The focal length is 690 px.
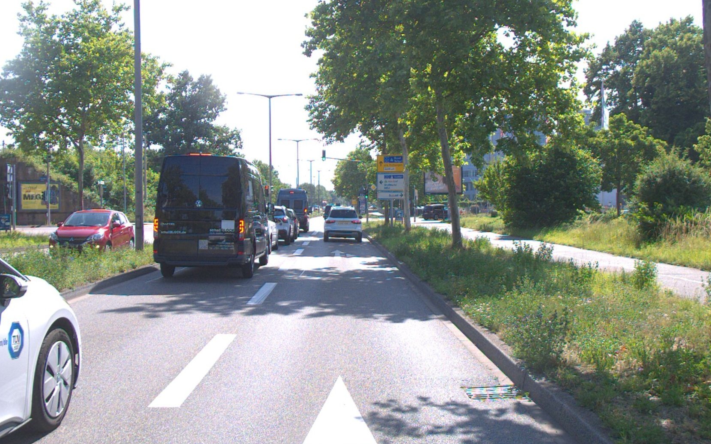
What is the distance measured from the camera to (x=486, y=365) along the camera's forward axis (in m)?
6.94

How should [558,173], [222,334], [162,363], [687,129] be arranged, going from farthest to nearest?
1. [687,129]
2. [558,173]
3. [222,334]
4. [162,363]

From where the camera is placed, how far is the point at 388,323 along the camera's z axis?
9675 millimetres

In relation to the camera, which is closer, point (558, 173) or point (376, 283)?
point (376, 283)

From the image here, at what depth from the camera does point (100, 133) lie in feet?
137

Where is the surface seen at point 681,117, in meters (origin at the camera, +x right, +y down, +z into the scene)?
(34.03, -10.41, 72.30)

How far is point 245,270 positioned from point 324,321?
5.91 meters

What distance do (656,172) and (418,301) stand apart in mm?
16883

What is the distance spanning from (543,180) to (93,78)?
79.3 ft

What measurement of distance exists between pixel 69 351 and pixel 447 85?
1612 centimetres

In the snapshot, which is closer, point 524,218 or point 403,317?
point 403,317

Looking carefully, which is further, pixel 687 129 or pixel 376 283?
pixel 687 129

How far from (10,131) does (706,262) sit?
1382 inches

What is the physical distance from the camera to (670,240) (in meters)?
22.8

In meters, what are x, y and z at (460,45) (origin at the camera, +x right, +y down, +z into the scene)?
(2.67, -4.30, 17.57)

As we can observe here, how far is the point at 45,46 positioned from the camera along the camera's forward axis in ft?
116

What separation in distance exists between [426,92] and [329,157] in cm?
3463

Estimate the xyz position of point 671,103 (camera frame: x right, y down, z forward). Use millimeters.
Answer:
(32266, -11576, 70598)

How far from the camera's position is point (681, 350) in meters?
5.70

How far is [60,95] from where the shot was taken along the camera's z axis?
111 feet

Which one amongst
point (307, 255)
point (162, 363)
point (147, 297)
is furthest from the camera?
point (307, 255)

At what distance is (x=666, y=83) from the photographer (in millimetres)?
71216

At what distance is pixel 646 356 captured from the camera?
6036 millimetres
